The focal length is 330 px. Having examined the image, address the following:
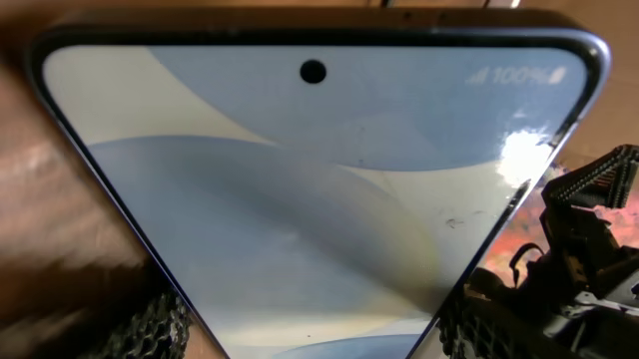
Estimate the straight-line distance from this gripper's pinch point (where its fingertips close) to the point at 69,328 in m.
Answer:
0.060

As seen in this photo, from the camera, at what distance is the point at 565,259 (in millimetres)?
297

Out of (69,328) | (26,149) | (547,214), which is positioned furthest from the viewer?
(547,214)

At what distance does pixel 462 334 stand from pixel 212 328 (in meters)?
0.073

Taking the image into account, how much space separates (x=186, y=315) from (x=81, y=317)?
2.6 centimetres

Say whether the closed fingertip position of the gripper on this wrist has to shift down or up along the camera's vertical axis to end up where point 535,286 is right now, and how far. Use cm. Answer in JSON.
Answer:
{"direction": "down", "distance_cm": 7.6}

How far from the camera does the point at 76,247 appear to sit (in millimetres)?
66

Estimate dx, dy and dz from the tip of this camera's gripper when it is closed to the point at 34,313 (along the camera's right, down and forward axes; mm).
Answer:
(-56, -7, -31)

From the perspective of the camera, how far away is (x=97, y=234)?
68 mm

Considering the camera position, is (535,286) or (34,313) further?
(535,286)

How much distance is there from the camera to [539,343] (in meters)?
0.060

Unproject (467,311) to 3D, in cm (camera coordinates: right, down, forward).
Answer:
(3.7, 3.4, 8.2)

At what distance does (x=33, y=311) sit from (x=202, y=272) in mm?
32

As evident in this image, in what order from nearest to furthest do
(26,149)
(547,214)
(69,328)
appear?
(26,149) < (69,328) < (547,214)

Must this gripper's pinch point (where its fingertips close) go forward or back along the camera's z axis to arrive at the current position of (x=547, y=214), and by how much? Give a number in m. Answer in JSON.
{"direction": "forward", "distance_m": 0.234}

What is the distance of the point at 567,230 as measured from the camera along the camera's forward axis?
1.007 feet

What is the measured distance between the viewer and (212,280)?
0.272 feet

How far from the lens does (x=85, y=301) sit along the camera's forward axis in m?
0.073

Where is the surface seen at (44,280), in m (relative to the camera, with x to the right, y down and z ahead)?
(-0.054, 0.020, 0.063)

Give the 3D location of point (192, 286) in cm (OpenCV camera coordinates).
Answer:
(-3.4, 2.8, 8.5)

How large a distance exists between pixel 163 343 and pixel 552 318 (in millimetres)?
379

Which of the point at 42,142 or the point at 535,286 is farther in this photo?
the point at 535,286

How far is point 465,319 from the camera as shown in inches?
3.25

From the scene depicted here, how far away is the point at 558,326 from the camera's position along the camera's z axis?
32.7 centimetres

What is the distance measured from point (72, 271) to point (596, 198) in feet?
1.352
